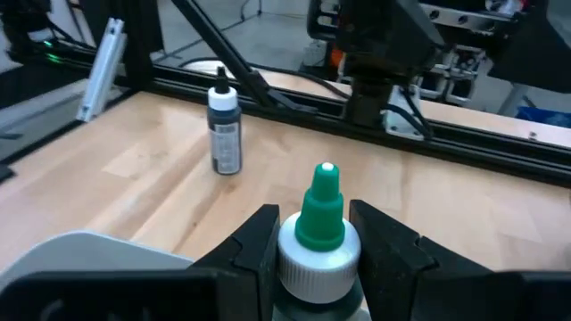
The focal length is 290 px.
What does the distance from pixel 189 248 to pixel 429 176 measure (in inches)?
11.24

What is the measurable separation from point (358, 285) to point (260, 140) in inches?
12.19

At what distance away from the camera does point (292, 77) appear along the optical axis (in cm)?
53.7

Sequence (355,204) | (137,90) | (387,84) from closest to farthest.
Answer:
(355,204) < (387,84) < (137,90)

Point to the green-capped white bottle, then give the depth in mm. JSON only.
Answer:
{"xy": [320, 228], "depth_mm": 82}

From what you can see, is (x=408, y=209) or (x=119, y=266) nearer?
(x=119, y=266)

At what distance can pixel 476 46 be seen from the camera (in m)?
0.210

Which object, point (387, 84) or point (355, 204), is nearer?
point (355, 204)

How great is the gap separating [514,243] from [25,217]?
0.465 metres

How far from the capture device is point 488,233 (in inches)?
11.31

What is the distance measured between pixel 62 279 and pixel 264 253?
0.127ft

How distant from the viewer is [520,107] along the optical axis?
2028 mm

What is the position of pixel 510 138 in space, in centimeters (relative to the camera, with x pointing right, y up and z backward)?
(31.3, 3.3, -40.0)

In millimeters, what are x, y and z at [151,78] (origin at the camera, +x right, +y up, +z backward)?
(-224, 138, -469)

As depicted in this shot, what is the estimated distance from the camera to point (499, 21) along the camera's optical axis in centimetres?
19.6

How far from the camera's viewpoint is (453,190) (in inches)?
13.20

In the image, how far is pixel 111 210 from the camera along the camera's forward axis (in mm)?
275

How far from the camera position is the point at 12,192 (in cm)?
28.5
